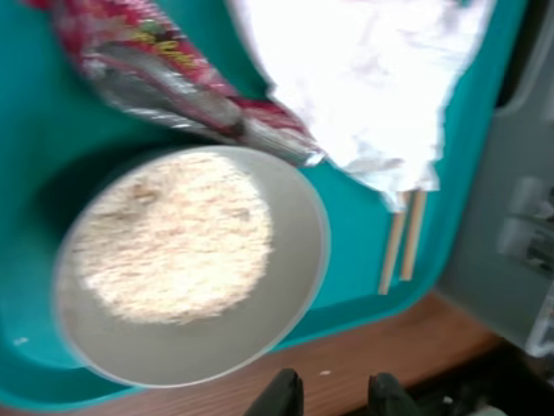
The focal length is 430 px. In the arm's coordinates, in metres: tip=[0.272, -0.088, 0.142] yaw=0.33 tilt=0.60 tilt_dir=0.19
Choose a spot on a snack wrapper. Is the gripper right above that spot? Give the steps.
Snack wrapper: pixel (165, 79)
Where the gripper would land: (165, 184)
Error right in the picture ≈ 0.001 m
Error up in the picture ≈ 0.050 m
Picture right, in the arm's axes = (cos(yaw), sin(yaw)) = (cos(0.33), sin(0.33)) = (0.946, 0.324)
Picture up, in the arm's axes = (-sin(yaw), cos(yaw)) = (-0.324, 0.946)
Move = error right × picture right + error up × picture up = 0.001 × (0.946, 0.324) + 0.050 × (-0.324, 0.946) = (-0.015, 0.048) m
Target = tip + move = (0.272, -0.088) + (-0.015, 0.048) = (0.257, -0.040) m
Distance to move = √((-0.015)² + 0.048²) = 0.050 m
Lined up (within 0.02 m)? 0.050 ≥ 0.02, so no
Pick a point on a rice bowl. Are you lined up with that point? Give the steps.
Rice bowl: pixel (184, 263)
Where the gripper would land: (165, 184)
Error right in the picture ≈ 0.000 m
Error up in the picture ≈ -0.039 m
Picture right, in the arm's axes = (cos(yaw), sin(yaw)) = (cos(0.33), sin(0.33)) = (0.946, 0.324)
Picture up, in the arm's axes = (-sin(yaw), cos(yaw)) = (-0.324, 0.946)
Move = error right × picture right + error up × picture up = 0.000 × (0.946, 0.324) + (-0.039) × (-0.324, 0.946) = (0.013, -0.037) m
Target = tip + move = (0.272, -0.088) + (0.013, -0.037) = (0.285, -0.125) m
Distance to move = √(0.013² + (-0.037)²) = 0.039 m
Lined up (within 0.02 m)? 0.039 ≥ 0.02, so no
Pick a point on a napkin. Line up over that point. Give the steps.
Napkin: pixel (355, 79)
Where the gripper would land: (165, 184)
Error right in the picture ≈ 0.090 m
Error up in the picture ≈ 0.039 m
Picture right, in the arm's axes = (cos(yaw), sin(yaw)) = (cos(0.33), sin(0.33)) = (0.946, 0.324)
Picture up, in the arm's axes = (-sin(yaw), cos(yaw)) = (-0.324, 0.946)
Move = error right × picture right + error up × picture up = 0.090 × (0.946, 0.324) + 0.039 × (-0.324, 0.946) = (0.073, 0.066) m
Target = tip + move = (0.272, -0.088) + (0.073, 0.066) = (0.345, -0.022) m
Distance to move = √(0.073² + 0.066²) = 0.098 m
Lined up before moving (within 0.02 m)? 0.098 ≥ 0.02, so no
